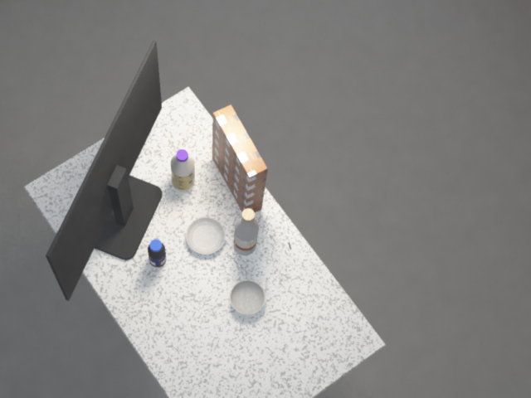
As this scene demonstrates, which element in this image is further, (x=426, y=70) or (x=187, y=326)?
(x=426, y=70)

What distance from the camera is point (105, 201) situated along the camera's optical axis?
2.516 m

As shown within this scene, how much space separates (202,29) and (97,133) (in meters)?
0.545

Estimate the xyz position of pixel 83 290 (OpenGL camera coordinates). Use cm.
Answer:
(-59.1, -29.7, -337.8)

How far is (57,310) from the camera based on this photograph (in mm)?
3349

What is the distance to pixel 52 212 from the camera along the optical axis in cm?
272.1

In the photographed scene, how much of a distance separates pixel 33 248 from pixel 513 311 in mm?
1595

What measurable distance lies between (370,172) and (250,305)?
1.072 m

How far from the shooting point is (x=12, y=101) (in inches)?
141.87

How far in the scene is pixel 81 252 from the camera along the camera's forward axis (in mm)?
2472

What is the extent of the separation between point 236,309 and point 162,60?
134.8cm

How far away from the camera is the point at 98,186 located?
2.389 meters

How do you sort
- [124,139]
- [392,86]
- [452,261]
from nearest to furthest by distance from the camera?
1. [124,139]
2. [452,261]
3. [392,86]

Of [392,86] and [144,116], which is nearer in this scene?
[144,116]

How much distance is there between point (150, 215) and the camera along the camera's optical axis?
2.722 m

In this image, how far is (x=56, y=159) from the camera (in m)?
3.536

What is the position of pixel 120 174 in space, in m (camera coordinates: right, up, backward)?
(-0.343, 0.058, -2.469)
